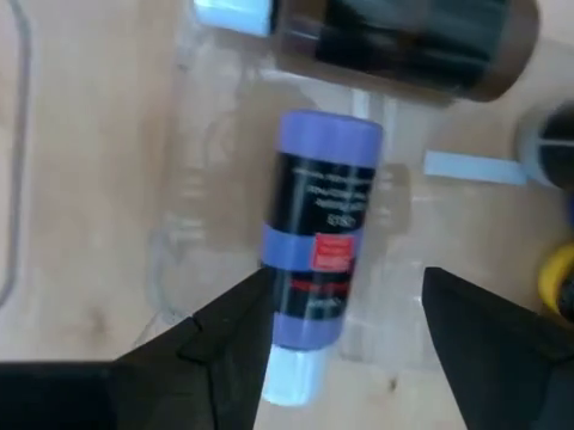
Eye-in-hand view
Operator: How far from the camera would you say the purple bottle at pixel [318, 227] is?
Robot: 4.7 in
Operator: How far from the camera would you say point [269, 288] is?
Robot: 3.7 in
Operator: How far from the camera would you say point [281, 228] is?
Robot: 4.8 in
Operator: How far from the camera would you say point [457, 410] is?
Robot: 6.8 in
Operator: How far from the camera would you say point [315, 80] is?
Robot: 5.5 in
Operator: How far from the camera would you say point [492, 219] is?
Robot: 6.0 in
Operator: What is the depth value of point [158, 50]?
Robot: 5.4 in
